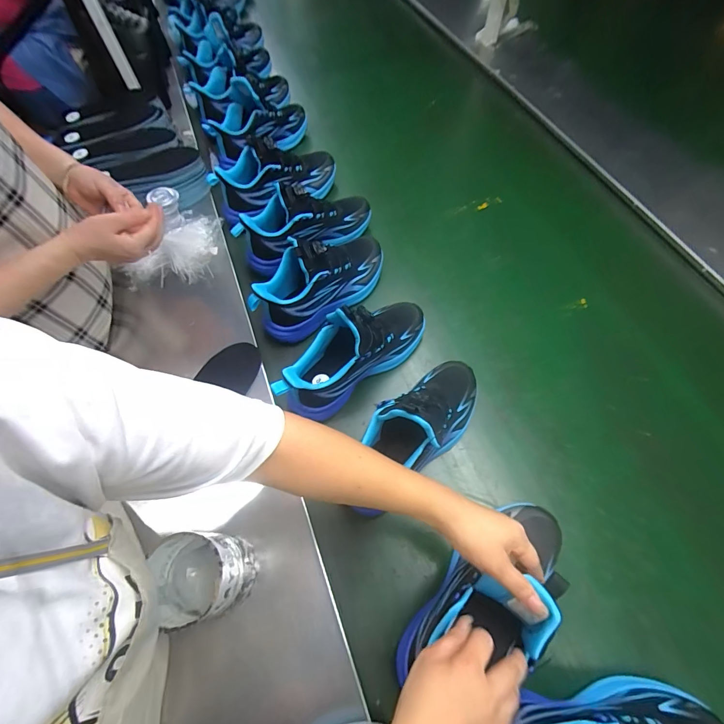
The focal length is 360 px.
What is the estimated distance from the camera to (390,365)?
1.903 feet

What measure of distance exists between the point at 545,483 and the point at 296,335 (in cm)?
43.4

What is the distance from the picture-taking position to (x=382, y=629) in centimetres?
43.5

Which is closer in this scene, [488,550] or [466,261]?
[488,550]

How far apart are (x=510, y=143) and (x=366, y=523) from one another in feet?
3.10

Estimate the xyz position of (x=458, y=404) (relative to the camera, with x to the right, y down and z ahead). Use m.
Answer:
(0.135, 0.059, 0.506)

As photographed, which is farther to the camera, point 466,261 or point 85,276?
point 466,261

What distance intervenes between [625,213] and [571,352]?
1.253ft

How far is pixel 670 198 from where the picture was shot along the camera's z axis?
0.81m

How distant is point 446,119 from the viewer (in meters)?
0.98

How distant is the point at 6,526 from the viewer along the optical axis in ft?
0.55

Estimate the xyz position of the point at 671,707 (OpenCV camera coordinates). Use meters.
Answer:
(0.309, 0.344, 0.360)

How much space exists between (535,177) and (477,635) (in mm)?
944

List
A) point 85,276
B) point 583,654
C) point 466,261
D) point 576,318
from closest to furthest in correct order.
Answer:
1. point 583,654
2. point 85,276
3. point 576,318
4. point 466,261

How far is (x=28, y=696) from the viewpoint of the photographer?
6.24 inches

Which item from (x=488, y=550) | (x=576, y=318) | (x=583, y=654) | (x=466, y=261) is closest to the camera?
(x=488, y=550)

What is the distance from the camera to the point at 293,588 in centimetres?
49.2

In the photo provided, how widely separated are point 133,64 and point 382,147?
0.59 metres

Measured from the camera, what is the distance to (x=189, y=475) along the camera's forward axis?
25.4 centimetres

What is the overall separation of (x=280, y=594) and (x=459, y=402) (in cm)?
35.6

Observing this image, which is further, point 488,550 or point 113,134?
point 113,134

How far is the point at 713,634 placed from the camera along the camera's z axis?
1.408ft

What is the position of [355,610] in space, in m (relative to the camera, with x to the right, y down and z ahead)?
(-0.008, 0.306, 0.444)
